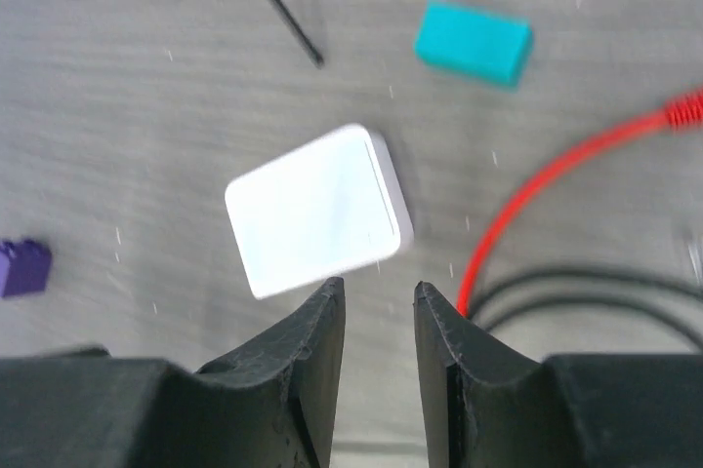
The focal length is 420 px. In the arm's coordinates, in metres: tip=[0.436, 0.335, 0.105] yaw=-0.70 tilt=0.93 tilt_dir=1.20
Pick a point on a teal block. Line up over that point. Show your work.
Teal block: pixel (473, 43)
Spot straight below the gripper: (442, 270)
Offset right in the image ≈ 0.023 m
Offset up in the image ≈ 0.107 m
Image right, in the arm's axes = (cos(yaw), sin(yaw)) = (cos(-0.70), sin(-0.70)) = (0.765, -0.644)
Image up, in the arm's axes = (-sin(yaw), cos(yaw)) = (0.644, 0.765)
Move = offset right * image right + offset up * image up = 0.023 * (0.765, -0.644) + 0.107 * (0.644, 0.765) = (0.087, 0.067) m
Goal = tip + move = (0.436, 0.335) + (0.087, 0.067) = (0.523, 0.402) m
Length of the move = sqrt(0.087^2 + 0.067^2) = 0.110 m
Lined up before the move (within 0.02 m)? 0.110 >= 0.02, so no
